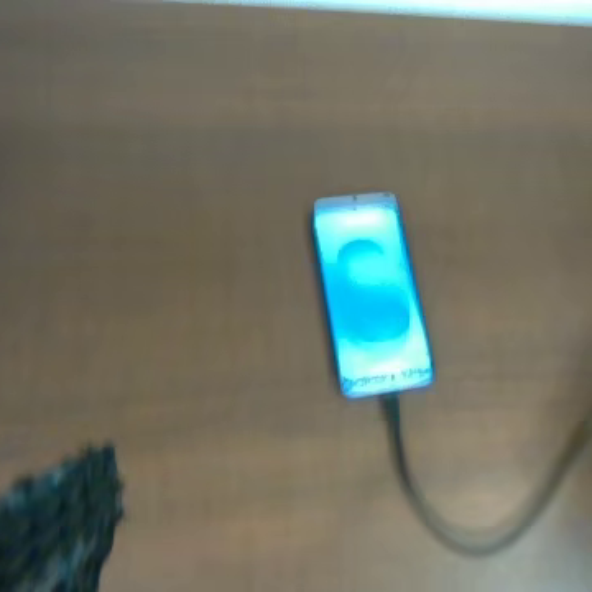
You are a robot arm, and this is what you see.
1. Robot, how far are your fingertips from the phone @ column 379, row 334?
0.321 meters.
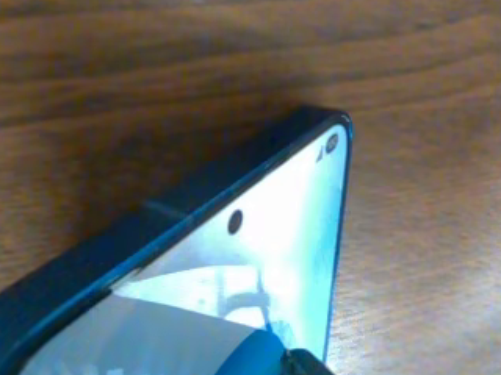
2. Robot, how far are your fingertips from the phone @ column 201, row 263?
0.030 meters.
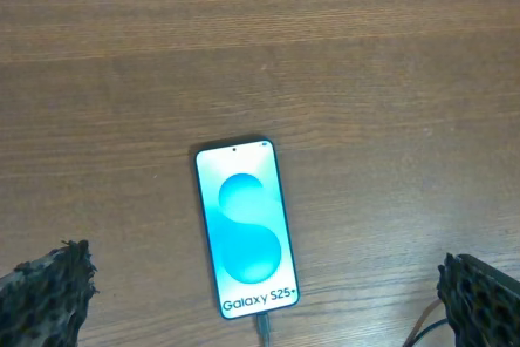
3. Robot, how far are your fingertips from the phone @ column 234, row 165?
0.259 meters.
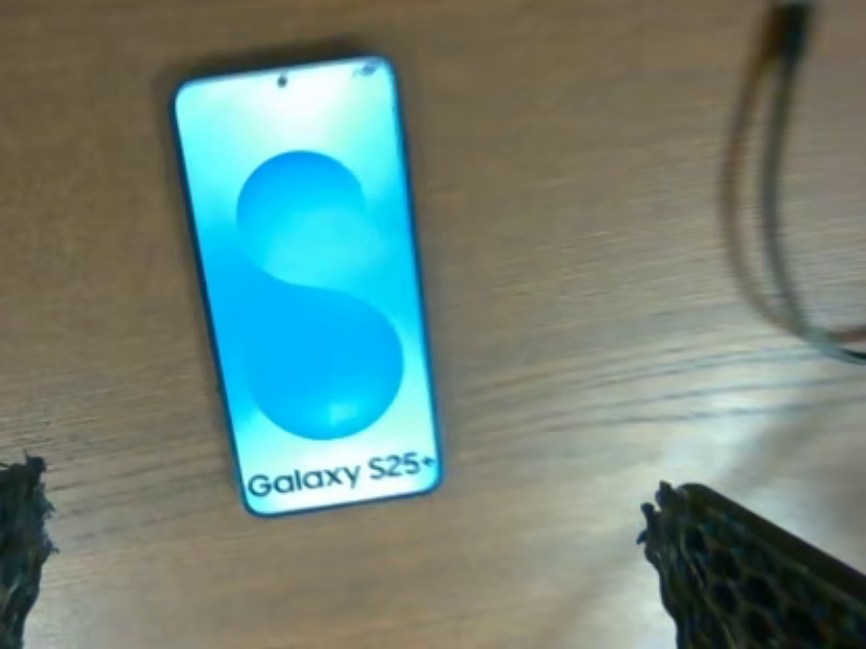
4. Robot, how far are your fingertips from the phone @ column 289, row 130?
0.162 meters.
